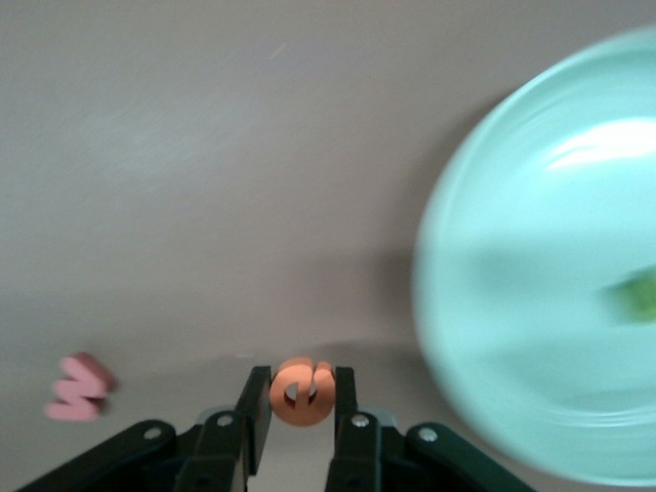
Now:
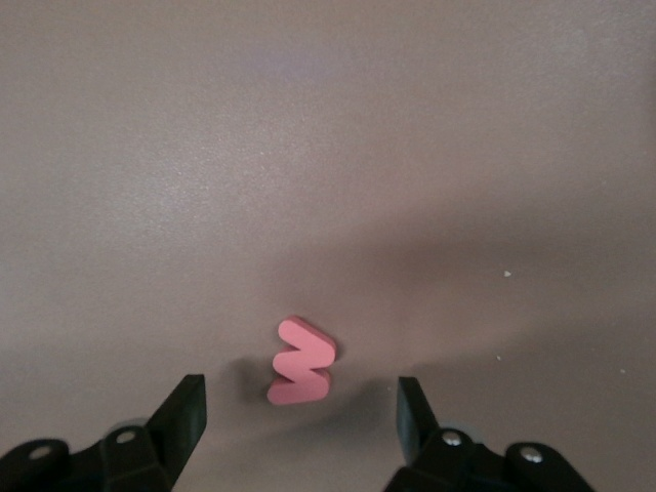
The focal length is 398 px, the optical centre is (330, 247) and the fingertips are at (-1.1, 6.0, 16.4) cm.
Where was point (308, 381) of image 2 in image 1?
[78, 405]
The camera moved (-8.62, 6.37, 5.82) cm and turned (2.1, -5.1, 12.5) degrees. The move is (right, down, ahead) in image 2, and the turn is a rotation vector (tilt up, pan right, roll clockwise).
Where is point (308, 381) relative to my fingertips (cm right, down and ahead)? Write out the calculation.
Same point in image 1: (78, 405)
Lens distortion: small
Without the rotation = (78, 405) rotated by (-2.1, 5.1, -12.5) degrees = (161, 460)
Shift in x = 161 - 308 = -147 px
Pixels from centre = 161 - 330 = -169 px
Depth = (focal length * move right - pixels from centre * move ahead) / shift = (398 * (-8.62) - (-169) * 5.82) / (-147) = (-3430.76 - (-983.58)) / (-147) = -2447.18 / (-147) = 16.6 cm
Right of the camera = (x - centre x) * depth / focal length = (308 - 330) * 16.6 / 398 = -0.9 cm
Down from the camera = (y - centre y) * depth / focal length = (381 - 247) * 16.6 / 398 = 5.6 cm
Offset = (right, down, depth) - fingertips = (-0.9, 5.6, 16.6) - (-1.1, 6.0, 16.4) = (0.2, -0.4, 0.2) cm
Between the fingers? yes
